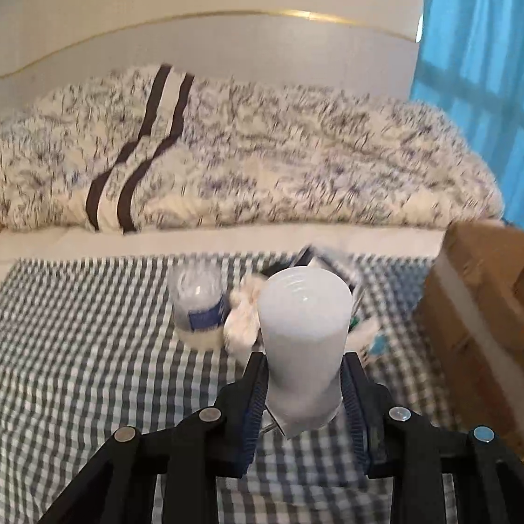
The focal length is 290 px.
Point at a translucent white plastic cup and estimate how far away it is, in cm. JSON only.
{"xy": [303, 337], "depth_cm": 8.8}
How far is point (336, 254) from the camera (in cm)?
32.9
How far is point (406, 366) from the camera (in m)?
0.32
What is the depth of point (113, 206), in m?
0.48
